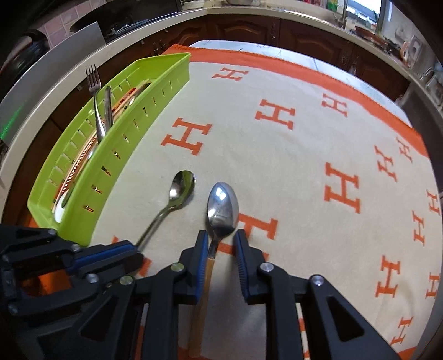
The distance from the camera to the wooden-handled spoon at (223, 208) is 12.7 centimetres.
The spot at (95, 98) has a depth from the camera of 16.6 centimetres.
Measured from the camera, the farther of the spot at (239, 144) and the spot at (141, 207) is the spot at (239, 144).
